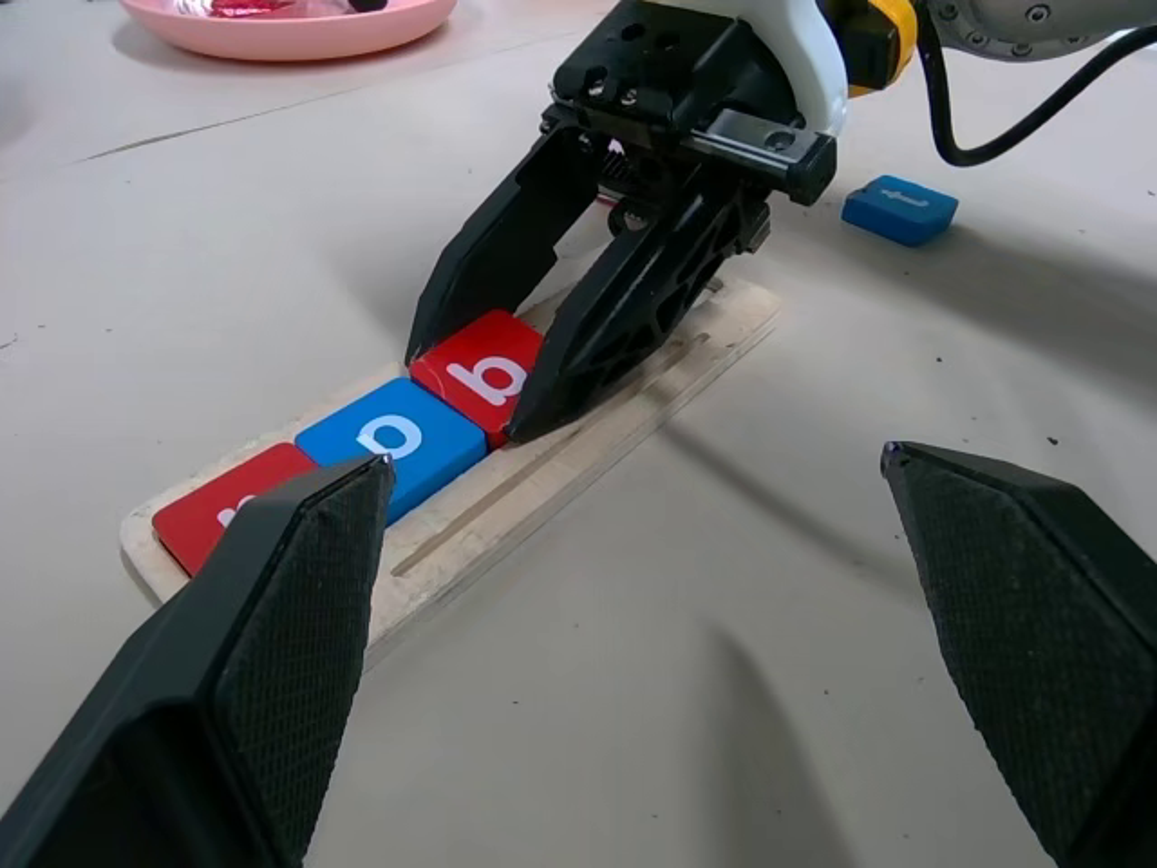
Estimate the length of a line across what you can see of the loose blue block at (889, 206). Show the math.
Actual size ≈ 3.6 cm
Opposite edges: (851, 192), (948, 229)
Size in the image = √((948 - 851)² + (229 - 192)²) = 104 px
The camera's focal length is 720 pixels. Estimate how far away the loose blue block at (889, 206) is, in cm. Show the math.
Distance from the camera = focal length × actual size / size in the image = 720 × 3.6 / 104 = 24.9 cm
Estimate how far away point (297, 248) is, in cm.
23.8
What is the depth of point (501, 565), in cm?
14.8
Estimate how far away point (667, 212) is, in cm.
16.4
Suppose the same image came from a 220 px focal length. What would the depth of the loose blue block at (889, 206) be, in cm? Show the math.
Distance from the camera = focal length × actual size / size in the image = 220 × 3.6 / 104 = 7.6 cm
